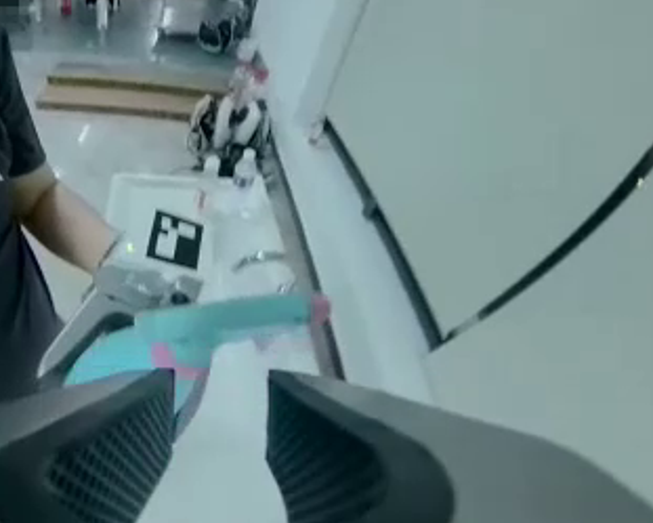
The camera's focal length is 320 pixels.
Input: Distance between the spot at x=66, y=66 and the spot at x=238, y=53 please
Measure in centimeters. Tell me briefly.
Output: The distance is about 191 cm.
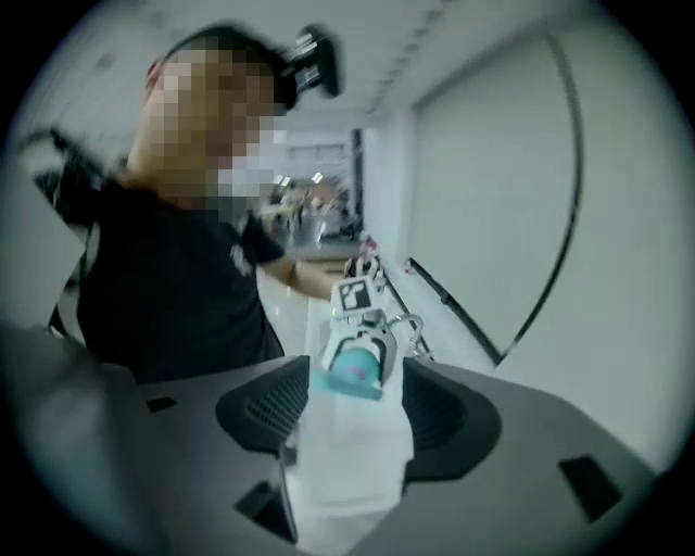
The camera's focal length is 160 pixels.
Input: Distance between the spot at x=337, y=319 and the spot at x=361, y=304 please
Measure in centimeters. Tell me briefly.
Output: The distance is about 5 cm.
